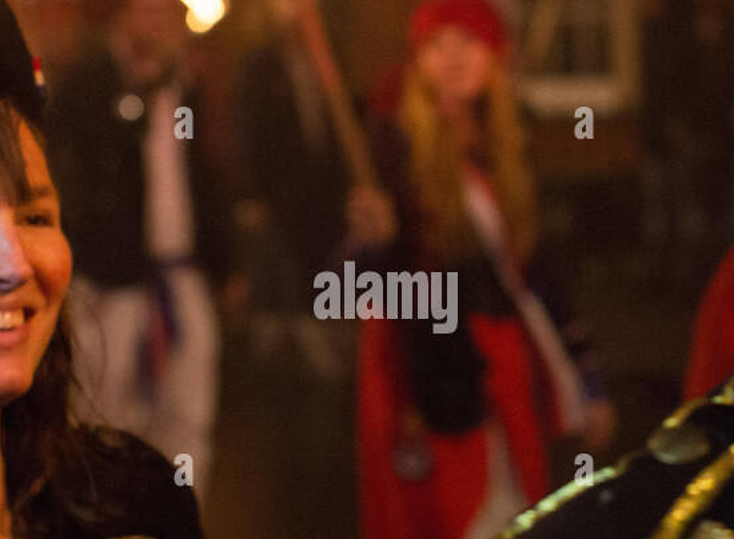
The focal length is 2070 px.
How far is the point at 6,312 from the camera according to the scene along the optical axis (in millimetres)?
2420

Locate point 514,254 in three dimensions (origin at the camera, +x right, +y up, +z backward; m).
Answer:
(0.45, 0.05, -6.29)

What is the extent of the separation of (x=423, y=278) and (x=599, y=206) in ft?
30.3

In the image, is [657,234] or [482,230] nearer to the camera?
[482,230]

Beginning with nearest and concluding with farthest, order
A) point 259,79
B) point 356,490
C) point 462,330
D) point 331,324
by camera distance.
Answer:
point 462,330 → point 356,490 → point 259,79 → point 331,324

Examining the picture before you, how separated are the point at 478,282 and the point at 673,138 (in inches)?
316

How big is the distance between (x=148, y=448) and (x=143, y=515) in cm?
14

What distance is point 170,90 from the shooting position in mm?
7629

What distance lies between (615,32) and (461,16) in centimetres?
1006

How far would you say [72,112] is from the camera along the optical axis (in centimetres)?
746

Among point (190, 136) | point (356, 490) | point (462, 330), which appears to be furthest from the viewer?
point (356, 490)

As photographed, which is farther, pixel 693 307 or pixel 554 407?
pixel 693 307

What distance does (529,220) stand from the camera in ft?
20.7

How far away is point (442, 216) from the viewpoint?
6.23 meters

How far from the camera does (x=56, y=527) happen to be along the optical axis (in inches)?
99.9

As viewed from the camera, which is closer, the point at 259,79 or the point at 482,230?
the point at 482,230

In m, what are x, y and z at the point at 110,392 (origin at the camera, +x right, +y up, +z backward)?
(-0.90, -0.43, -7.28)

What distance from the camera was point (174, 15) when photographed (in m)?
7.67

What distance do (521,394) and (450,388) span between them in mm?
249

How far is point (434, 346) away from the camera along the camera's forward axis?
608 cm

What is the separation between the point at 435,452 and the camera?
6.14 meters

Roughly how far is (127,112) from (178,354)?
0.89 m

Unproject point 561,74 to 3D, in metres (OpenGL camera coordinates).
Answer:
(1.57, 1.58, -16.82)
